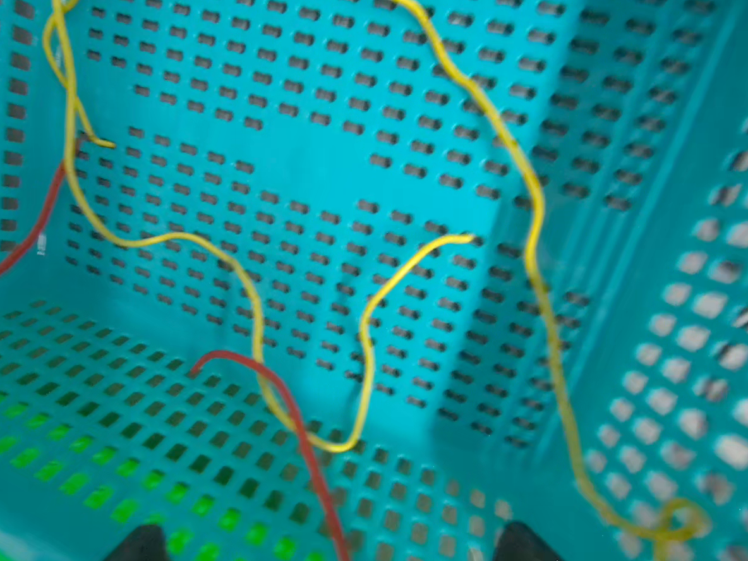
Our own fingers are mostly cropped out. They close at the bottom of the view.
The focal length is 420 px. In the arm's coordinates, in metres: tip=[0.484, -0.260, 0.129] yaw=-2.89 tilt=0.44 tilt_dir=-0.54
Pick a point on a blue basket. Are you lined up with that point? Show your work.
Blue basket: pixel (700, 81)
Where the gripper would land: (393, 395)
Offset right in the picture: about 0.100 m
Offset up in the picture: about 0.113 m
Picture right, in the arm's axes = (cos(yaw), sin(yaw)) = (cos(-2.89), sin(-2.89)) = (-0.969, -0.249)
Picture up, in the arm's axes = (-sin(yaw), cos(yaw)) = (0.249, -0.969)
Move = offset right * picture right + offset up * picture up = 0.100 * (-0.969, -0.249) + 0.113 * (0.249, -0.969) = (-0.069, -0.134) m
New position = tip + move = (0.484, -0.260) + (-0.069, -0.134) = (0.415, -0.394) m
Distance to move = sqrt((-0.069)^2 + (-0.134)^2) = 0.151 m
Lined up (within 0.02 m)? 0.151 >= 0.02, so no
